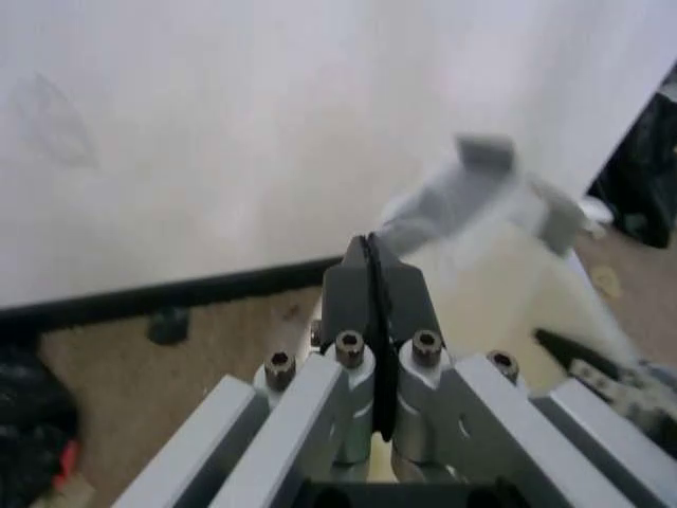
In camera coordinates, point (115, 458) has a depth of 0.470 m.
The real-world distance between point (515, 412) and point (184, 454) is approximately 0.062 m.
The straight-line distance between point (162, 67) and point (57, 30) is 0.086 m.
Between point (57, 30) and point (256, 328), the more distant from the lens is point (256, 328).
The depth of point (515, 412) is 0.065 m.
